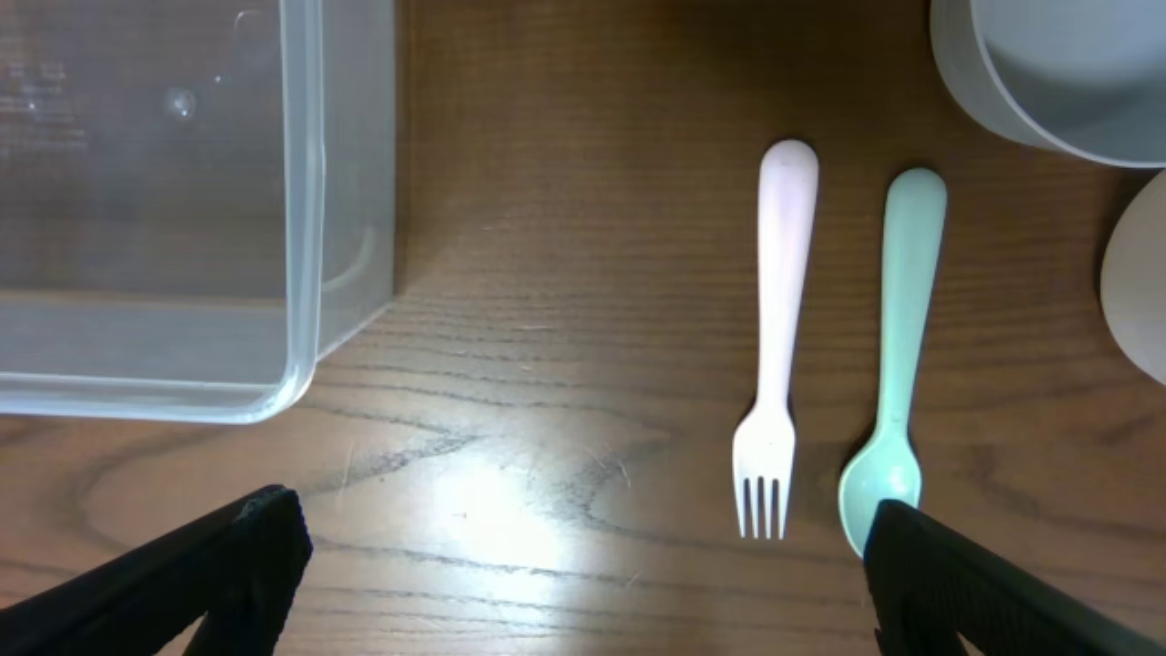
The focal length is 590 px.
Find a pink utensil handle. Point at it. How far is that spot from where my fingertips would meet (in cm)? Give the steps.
Where the fingertips would meet: pixel (576, 542), depth ≈ 9.5 cm
Pink utensil handle: pixel (787, 197), depth ≈ 22.5 cm
Forward = object depth − fingertip depth = 22.5 − 9.5 = 13.0 cm
Right of the fingertips ≈ 8.0 cm
Down from the fingertips ≈ -8.4 cm
Distance = √(forward² + right² + down²) = √(13.0² + 8.0² + (-8.4)²) = 17.4 cm
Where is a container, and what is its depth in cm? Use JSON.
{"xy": [201, 110], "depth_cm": 23.3}
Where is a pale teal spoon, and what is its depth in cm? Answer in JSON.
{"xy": [880, 476], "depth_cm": 24.4}
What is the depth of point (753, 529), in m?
0.26
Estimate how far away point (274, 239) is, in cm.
24.2
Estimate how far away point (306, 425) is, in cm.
25.9
